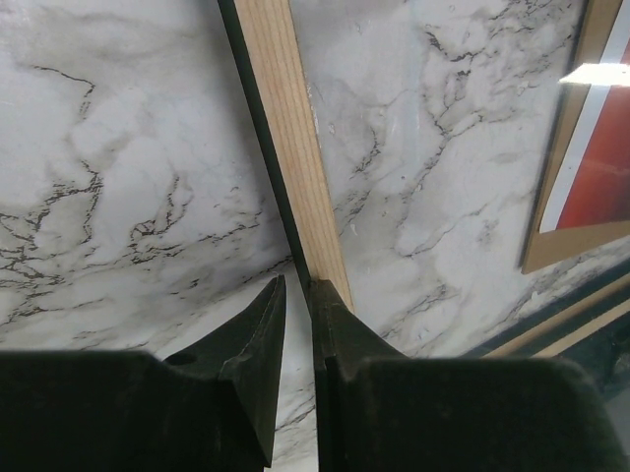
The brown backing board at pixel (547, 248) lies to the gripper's right.
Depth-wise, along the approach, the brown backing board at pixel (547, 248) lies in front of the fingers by 6.5 centimetres.
